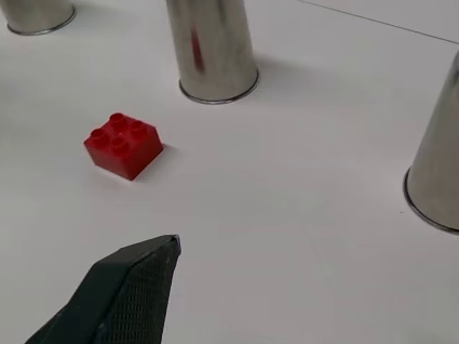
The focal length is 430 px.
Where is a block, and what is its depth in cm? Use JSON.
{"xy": [122, 146], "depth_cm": 23.7}
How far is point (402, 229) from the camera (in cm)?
22.6
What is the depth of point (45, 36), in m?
0.354
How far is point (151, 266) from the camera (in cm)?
8.4
